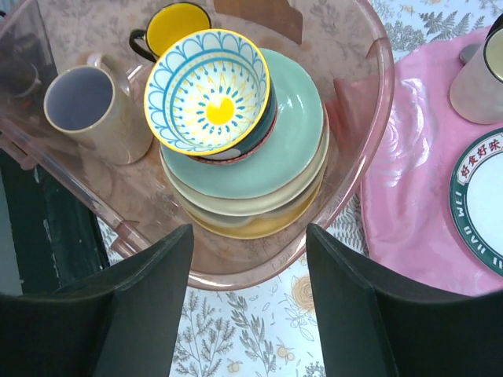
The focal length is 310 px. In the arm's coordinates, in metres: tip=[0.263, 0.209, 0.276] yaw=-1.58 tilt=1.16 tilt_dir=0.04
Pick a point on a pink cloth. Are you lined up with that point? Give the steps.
Pink cloth: at (413, 237)
Spot straight below the gripper: (272, 264)
Offset right in the picture: about 0.169 m
Offset up in the picture: about 0.029 m
Picture right, in the arm's axes = (cos(yaw), sin(yaw)) = (cos(-1.58), sin(-1.58)) = (-0.009, -1.000)
Picture up, in the arm's axes = (-sin(yaw), cos(yaw)) = (1.000, -0.009)
Move = offset right * picture right + offset up * picture up = 0.169 * (-0.009, -1.000) + 0.029 * (1.000, -0.009) = (0.027, -0.169) m
Goal = tip + move = (0.263, 0.209) + (0.027, -0.169) = (0.290, 0.040) m
Distance to move = sqrt(0.027^2 + (-0.169)^2) = 0.171 m
Lined up (within 0.02 m)? 0.171 >= 0.02, so no
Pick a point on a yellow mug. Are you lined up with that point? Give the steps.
Yellow mug: at (182, 19)
Spot straight below the gripper: (272, 264)
Offset right in the picture: about -0.112 m
Offset up in the picture: about 0.315 m
Picture right, in the arm's axes = (cos(yaw), sin(yaw)) = (cos(-1.58), sin(-1.58)) = (-0.009, -1.000)
Picture up, in the arm's axes = (-sin(yaw), cos(yaw)) = (1.000, -0.009)
Move = offset right * picture right + offset up * picture up = -0.112 * (-0.009, -1.000) + 0.315 * (1.000, -0.009) = (0.316, 0.109) m
Goal = tip + move = (0.263, 0.209) + (0.316, 0.109) = (0.579, 0.318) m
Distance to move = sqrt(0.316^2 + 0.109^2) = 0.334 m
Lined up (within 0.02 m)? 0.334 >= 0.02, so no
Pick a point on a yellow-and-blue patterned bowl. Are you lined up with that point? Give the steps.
Yellow-and-blue patterned bowl: at (208, 86)
Spot straight below the gripper: (272, 264)
Offset right in the picture: about -0.059 m
Offset up in the picture: about 0.175 m
Picture right, in the arm's axes = (cos(yaw), sin(yaw)) = (cos(-1.58), sin(-1.58)) = (-0.009, -1.000)
Picture up, in the arm's axes = (-sin(yaw), cos(yaw)) = (1.000, -0.009)
Move = offset right * picture right + offset up * picture up = -0.059 * (-0.009, -1.000) + 0.175 * (1.000, -0.009) = (0.176, 0.057) m
Goal = tip + move = (0.263, 0.209) + (0.176, 0.057) = (0.439, 0.266) m
Distance to move = sqrt(0.176^2 + 0.057^2) = 0.185 m
Lined up (within 0.02 m)? 0.185 >= 0.02, so no
